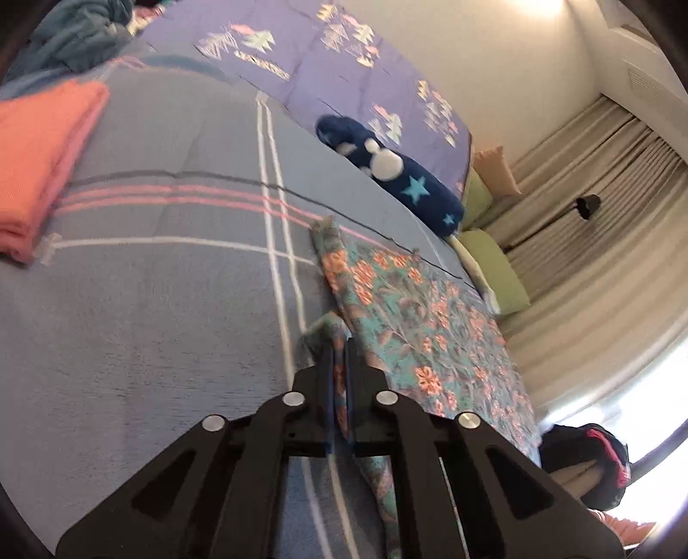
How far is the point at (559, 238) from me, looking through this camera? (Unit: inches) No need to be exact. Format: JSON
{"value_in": 45}
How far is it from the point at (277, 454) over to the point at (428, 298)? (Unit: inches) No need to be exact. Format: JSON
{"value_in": 9}
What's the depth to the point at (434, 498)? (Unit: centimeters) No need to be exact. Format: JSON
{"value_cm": 4}
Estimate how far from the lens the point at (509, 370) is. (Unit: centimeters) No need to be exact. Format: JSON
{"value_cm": 37}
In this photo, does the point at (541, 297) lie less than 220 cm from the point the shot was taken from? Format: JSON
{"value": true}
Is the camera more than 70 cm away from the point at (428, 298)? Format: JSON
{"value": false}
